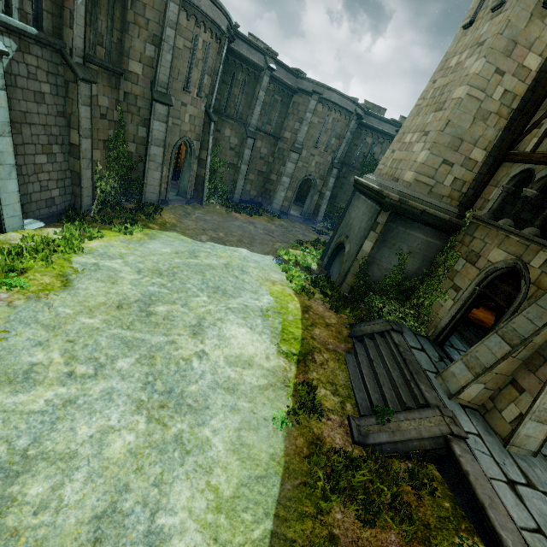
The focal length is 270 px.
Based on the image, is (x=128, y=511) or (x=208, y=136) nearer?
(x=128, y=511)

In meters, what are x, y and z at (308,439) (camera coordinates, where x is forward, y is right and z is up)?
(6.15, 0.78, -3.74)

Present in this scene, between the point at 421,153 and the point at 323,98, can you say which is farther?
the point at 323,98

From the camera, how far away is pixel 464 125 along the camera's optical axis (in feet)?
30.8

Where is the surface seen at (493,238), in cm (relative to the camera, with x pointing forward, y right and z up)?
(886, 713, 115)

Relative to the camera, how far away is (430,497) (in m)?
5.64

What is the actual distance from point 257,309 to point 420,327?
20.0ft

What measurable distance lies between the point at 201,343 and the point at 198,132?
14497mm

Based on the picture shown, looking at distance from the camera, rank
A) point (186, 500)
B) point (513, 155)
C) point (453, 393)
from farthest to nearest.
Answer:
1. point (513, 155)
2. point (453, 393)
3. point (186, 500)

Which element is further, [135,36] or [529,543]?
[135,36]

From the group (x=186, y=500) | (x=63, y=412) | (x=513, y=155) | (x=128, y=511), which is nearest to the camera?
(x=128, y=511)

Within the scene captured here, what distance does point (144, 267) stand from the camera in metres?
9.20

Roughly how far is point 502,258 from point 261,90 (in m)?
18.4

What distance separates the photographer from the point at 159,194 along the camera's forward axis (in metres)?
15.3

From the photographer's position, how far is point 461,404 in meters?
7.24

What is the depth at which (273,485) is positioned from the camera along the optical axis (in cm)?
510

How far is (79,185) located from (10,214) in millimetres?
3357

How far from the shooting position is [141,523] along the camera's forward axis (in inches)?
159

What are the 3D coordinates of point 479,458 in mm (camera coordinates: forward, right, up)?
(5832, 4401, -3946)

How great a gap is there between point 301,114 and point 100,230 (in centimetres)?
1826

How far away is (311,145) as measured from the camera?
75.3 feet

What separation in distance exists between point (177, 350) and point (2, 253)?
5.22 meters

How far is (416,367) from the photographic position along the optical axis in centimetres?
817
